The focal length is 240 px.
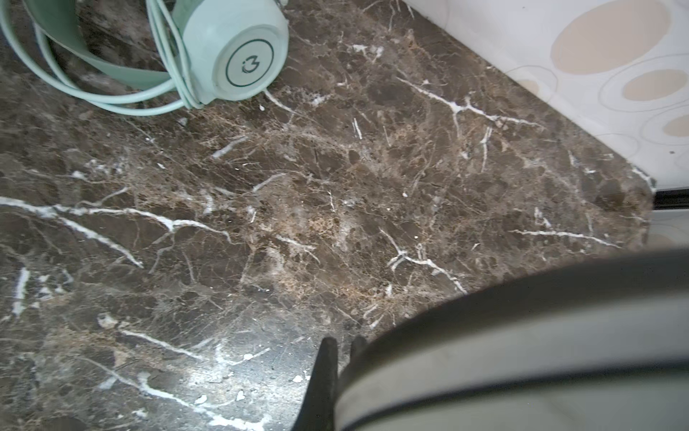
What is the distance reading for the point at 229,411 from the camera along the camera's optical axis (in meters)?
0.263

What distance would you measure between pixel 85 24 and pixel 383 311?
0.433 metres

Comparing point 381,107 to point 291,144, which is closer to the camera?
point 291,144

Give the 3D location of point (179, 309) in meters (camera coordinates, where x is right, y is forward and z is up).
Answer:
(-0.170, 0.253, -0.092)

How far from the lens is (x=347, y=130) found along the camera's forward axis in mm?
310

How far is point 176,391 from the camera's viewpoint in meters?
0.250

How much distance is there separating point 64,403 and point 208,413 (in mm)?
126

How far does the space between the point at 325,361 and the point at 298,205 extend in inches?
8.80

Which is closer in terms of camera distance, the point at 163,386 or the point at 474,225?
the point at 163,386

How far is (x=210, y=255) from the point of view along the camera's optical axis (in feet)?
0.859

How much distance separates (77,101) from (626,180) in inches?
33.24

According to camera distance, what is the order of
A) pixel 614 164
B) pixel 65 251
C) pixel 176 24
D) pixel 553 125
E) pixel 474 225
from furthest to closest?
pixel 614 164 > pixel 553 125 > pixel 474 225 > pixel 65 251 > pixel 176 24

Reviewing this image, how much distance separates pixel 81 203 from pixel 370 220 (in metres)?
0.301

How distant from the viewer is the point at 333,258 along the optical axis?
300 millimetres

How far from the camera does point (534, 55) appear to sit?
0.355m

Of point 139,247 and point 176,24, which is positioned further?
point 139,247

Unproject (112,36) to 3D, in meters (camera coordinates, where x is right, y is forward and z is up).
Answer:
(-0.231, 0.243, 0.169)

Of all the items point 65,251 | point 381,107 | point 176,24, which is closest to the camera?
point 176,24

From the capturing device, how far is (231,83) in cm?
23.2

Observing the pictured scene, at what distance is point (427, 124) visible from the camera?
34.4 cm

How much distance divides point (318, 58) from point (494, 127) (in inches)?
11.22

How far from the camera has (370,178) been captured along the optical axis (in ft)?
1.040

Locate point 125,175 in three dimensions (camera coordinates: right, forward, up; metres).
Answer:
(-0.218, 0.243, 0.037)
